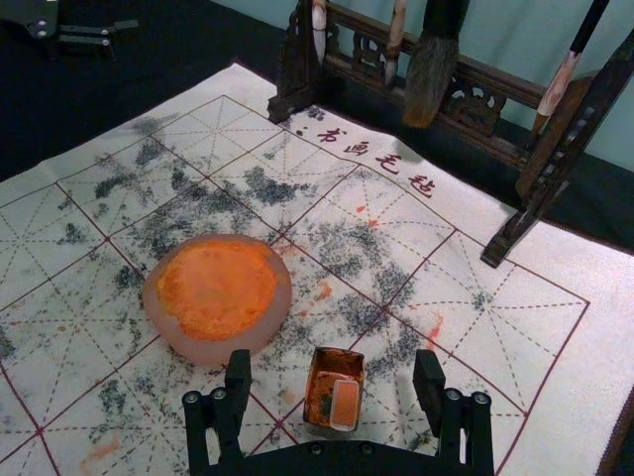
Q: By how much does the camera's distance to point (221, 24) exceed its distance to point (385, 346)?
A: 308 millimetres.
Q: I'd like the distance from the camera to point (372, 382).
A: 236 millimetres.
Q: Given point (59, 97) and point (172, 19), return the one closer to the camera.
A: Point (59, 97).
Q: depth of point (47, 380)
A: 242 millimetres.
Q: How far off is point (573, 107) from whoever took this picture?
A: 227 millimetres.
